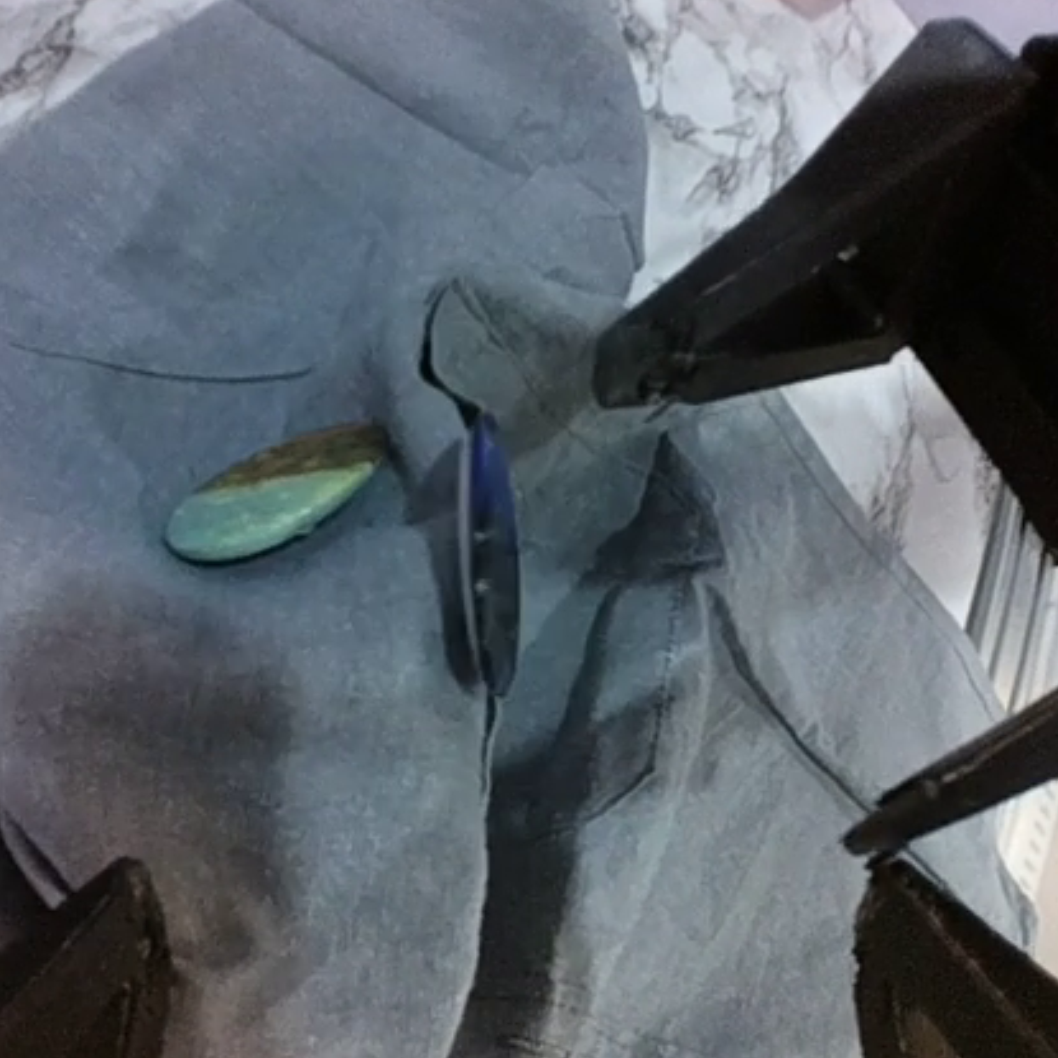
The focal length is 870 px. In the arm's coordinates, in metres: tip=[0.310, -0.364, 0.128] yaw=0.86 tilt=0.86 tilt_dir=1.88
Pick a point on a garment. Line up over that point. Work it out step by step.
Garment: at (347, 200)
Where the gripper would land: (407, 880)
Offset right in the picture ≈ 0.011 m (measured parallel to the ground, though from here the point appears left of the landing spot)
Offset up in the picture ≈ 0.157 m
Picture right, in the arm's axes = (cos(yaw), sin(yaw)) = (cos(0.86), sin(0.86)) = (0.652, 0.758)
Picture up, in the arm's axes = (-sin(yaw), cos(yaw)) = (-0.758, 0.652)
Move = offset right × picture right + offset up × picture up = 0.011 × (0.652, 0.758) + 0.157 × (-0.758, 0.652) = (-0.112, 0.111) m
Goal = tip + move = (0.310, -0.364) + (-0.112, 0.111) = (0.198, -0.253) m
Distance to move = √((-0.112)² + 0.111²) = 0.158 m
Already lined up (within 0.02 m)? 0.158 ≥ 0.02, so no
